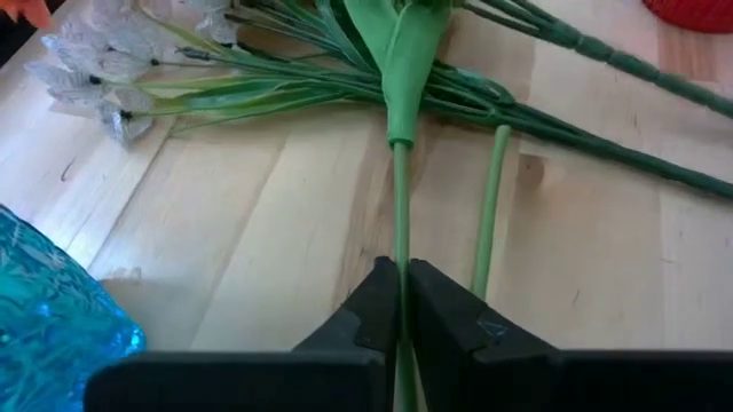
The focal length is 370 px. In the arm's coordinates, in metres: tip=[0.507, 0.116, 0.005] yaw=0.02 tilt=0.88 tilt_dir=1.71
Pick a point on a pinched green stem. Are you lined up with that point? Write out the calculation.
Pinched green stem: pixel (400, 206)
Spot straight below the gripper: (405, 278)
Gap right in the image ≈ 0.000 m
Gap up in the image ≈ 0.019 m
Image right, in the arm's axes = (cos(yaw), sin(yaw)) = (cos(0.02), sin(0.02)) = (1.000, 0.020)
Image up, in the arm's axes = (-sin(yaw), cos(yaw)) = (-0.020, 1.000)
Move = gap right * image right + gap up * image up = 0.000 * (1.000, 0.020) + 0.019 * (-0.020, 1.000) = (0.000, 0.019) m
New position = tip + move = (0.507, 0.116) + (0.000, 0.019) = (0.507, 0.135) m
Length of the move = sqrt(0.000^2 + 0.019^2) = 0.019 m
Lined up (within 0.02 m)? 0.019 < 0.02, so yes
